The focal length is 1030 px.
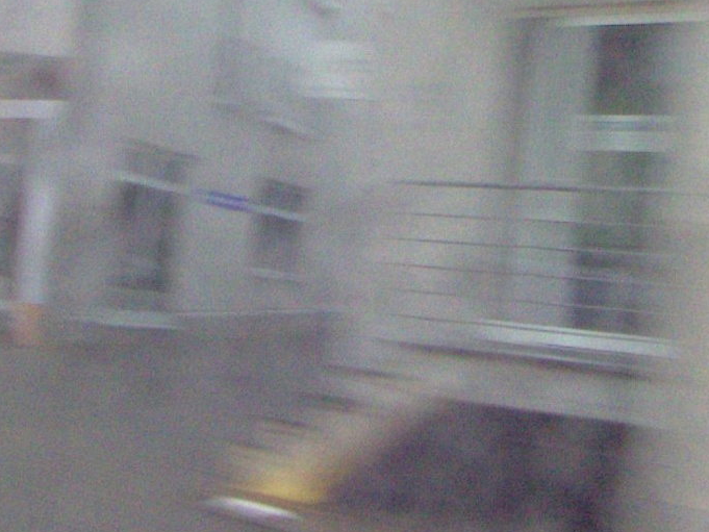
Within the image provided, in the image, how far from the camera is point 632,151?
7.46 m

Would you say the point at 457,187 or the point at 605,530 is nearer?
the point at 605,530

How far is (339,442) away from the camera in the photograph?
6.43 metres

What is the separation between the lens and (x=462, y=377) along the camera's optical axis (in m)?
6.07

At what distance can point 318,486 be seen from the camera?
23.3 feet

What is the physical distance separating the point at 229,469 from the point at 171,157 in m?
8.97

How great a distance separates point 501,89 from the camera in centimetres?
789

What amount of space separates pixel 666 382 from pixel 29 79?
10381mm

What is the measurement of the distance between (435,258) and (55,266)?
6.96m

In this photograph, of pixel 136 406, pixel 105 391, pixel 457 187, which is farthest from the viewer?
pixel 105 391

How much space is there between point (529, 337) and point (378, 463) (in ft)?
4.77

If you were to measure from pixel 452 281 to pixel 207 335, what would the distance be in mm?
8646

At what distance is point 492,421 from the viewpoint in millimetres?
7701

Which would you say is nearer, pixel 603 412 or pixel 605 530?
pixel 603 412

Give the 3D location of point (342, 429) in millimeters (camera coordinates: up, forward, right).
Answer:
(-991, 6413, -79)

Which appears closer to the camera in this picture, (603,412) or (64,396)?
(603,412)

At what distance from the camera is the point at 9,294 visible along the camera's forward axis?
13.5 m

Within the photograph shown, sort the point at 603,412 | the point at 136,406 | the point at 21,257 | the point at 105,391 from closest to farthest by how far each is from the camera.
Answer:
1. the point at 603,412
2. the point at 136,406
3. the point at 105,391
4. the point at 21,257

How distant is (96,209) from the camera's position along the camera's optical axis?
548 inches

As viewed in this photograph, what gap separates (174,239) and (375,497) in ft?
28.9

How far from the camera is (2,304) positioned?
1365 cm

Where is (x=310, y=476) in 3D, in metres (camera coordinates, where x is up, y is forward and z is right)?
(-1.33, 6.65, -0.29)

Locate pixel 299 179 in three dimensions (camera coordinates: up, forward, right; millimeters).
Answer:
(1451, 18312, -989)
